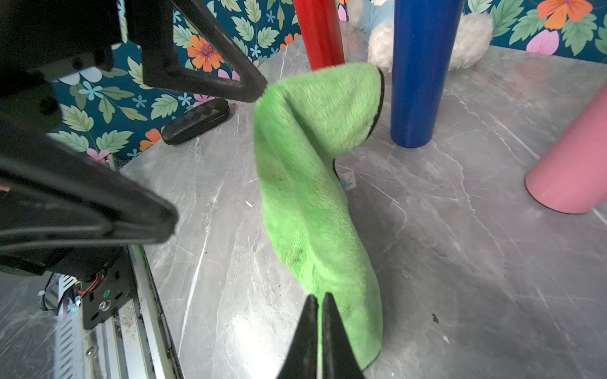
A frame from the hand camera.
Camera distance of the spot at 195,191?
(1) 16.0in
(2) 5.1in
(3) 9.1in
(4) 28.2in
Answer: (1) 16.0in
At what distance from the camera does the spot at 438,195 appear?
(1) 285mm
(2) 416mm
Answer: (1) 285mm
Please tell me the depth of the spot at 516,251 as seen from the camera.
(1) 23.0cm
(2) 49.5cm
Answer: (1) 23.0cm
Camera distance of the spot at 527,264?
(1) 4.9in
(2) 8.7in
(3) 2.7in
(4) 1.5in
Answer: (2) 8.7in
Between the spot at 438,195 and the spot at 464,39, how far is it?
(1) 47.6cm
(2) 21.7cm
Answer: (2) 21.7cm
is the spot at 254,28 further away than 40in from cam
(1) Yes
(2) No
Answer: (2) No
